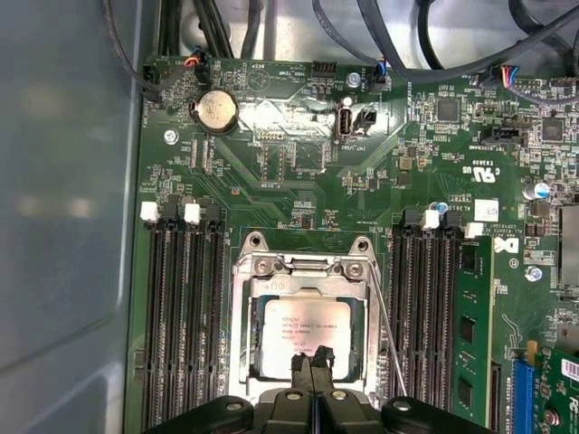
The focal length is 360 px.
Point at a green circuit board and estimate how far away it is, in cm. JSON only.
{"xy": [280, 176], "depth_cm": 18.9}
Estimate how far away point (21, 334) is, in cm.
11.0
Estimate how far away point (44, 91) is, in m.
0.116
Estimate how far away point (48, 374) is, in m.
0.124
